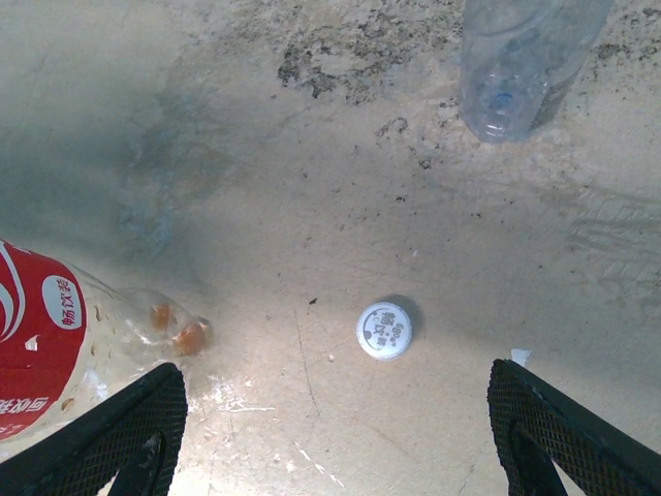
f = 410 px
Express the location of the plain bluish bottle relative to the camera as a 3D vector in centimeters, with the axes being x right, y down, z forward. (7.7, -7.9, 16.0)
